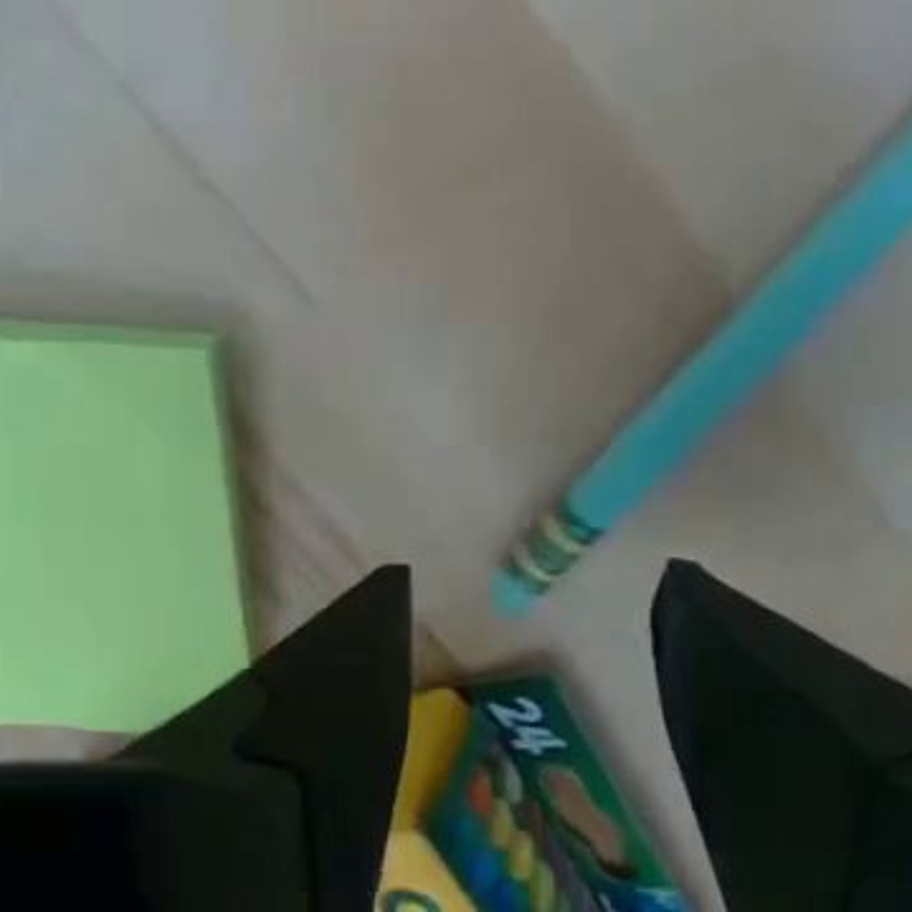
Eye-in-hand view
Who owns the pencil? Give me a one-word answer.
Unknown

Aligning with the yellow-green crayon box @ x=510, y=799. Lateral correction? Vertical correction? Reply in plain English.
Jog 0.2 centimetres left and 4.2 centimetres down.

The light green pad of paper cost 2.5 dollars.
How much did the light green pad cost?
2.5 dollars

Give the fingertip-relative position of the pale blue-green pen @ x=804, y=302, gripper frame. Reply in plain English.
To get to the pale blue-green pen @ x=804, y=302: 2.9 centimetres right, 4.0 centimetres up and 0.3 centimetres back.

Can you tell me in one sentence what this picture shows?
A dark two-fingered gripper hovers over a pale wood-look surface with a blue pencil, a light green pad of paper and a green and yellow crayon box on it.

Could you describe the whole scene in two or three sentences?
The view looks down on a pale, wood-patterned surface, with two dark gripper fingers reaching in from the bottom. A light green stack of paper sits on the left, and a turquoise pencil with an eraser lies diagonally on the right. Between the fingers is part of a green and yellow crayon box.

